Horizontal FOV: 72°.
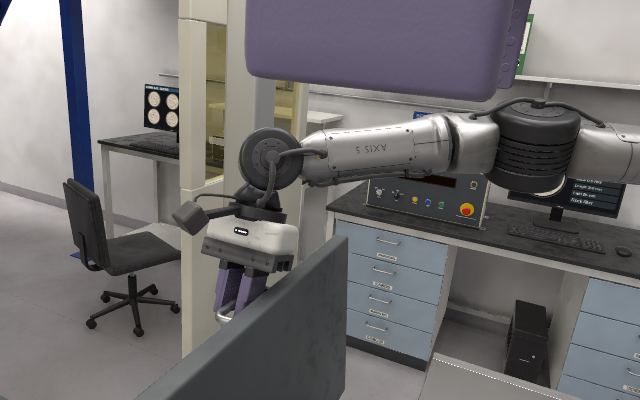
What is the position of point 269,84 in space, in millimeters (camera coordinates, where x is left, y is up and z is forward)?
(91, 208, 799)

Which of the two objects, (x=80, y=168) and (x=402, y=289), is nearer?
(x=402, y=289)

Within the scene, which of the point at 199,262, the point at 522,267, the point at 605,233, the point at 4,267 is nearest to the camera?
the point at 199,262

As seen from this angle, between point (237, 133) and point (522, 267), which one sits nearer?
point (237, 133)

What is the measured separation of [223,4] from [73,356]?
6.791ft

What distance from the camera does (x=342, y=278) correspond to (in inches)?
26.86

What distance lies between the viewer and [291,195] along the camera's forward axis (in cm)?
228.5

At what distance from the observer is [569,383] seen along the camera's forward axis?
2.184 meters

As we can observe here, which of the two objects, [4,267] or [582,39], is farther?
[4,267]

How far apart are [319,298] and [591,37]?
2.539 metres

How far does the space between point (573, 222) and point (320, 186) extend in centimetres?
251.0

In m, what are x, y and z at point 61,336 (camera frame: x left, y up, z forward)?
(1.515, -0.800, 2.605)

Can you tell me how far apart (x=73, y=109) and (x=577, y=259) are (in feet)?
10.958

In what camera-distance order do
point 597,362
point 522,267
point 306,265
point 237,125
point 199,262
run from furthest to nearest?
point 522,267, point 597,362, point 199,262, point 237,125, point 306,265

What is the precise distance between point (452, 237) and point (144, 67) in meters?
2.892

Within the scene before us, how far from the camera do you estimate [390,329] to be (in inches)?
99.19

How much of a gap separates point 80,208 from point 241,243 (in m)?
2.279

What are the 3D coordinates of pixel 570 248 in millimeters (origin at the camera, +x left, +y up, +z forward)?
(-1214, -235, 2154)

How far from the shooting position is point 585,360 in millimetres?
2127

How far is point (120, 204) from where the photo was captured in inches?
165.67

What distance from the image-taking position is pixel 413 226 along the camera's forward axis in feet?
7.510

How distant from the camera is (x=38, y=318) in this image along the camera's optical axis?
2.752 m

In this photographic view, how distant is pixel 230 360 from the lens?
1.361ft
